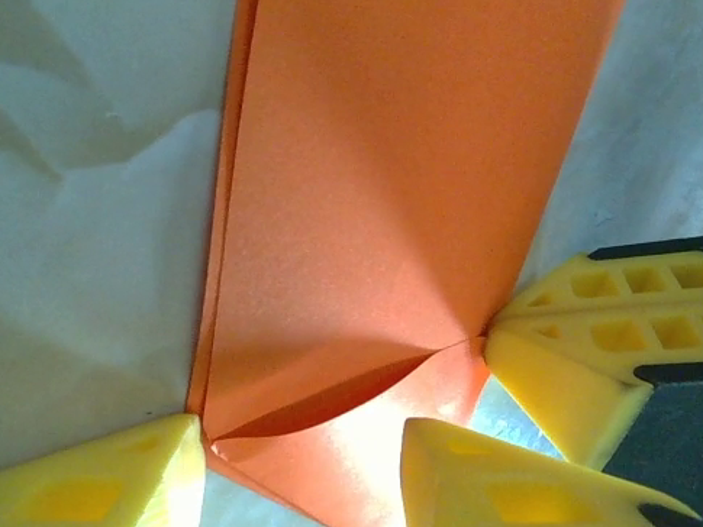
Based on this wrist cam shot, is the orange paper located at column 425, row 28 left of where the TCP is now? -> no
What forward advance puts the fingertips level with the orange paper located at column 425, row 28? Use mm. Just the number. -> 28
